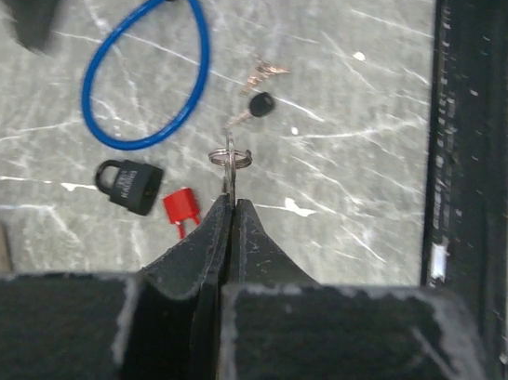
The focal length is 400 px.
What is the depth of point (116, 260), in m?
0.466
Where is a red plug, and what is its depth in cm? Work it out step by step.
Position in the image: (181, 208)
Edge pixels: (169, 219), (197, 206)
Size in pixels = sqrt((197 - 169)**2 + (219 - 206)**2) = 31 px
Physical size ~ 3.4 cm
Distance = focal length * physical size / size in pixels = 400 * 3.4 / 31 = 43.9 cm
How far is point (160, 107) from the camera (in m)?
0.498
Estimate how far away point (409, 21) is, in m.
0.427
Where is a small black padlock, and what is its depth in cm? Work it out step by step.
Position in the image: (132, 190)
Edge pixels: (119, 204), (133, 162)
Size in pixels = sqrt((133 - 119)**2 + (204 - 162)**2) = 44 px
Physical size ~ 5.0 cm
Distance = focal length * physical size / size in pixels = 400 * 5.0 / 44 = 45.5 cm
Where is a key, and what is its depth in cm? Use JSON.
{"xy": [261, 103], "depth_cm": 45.1}
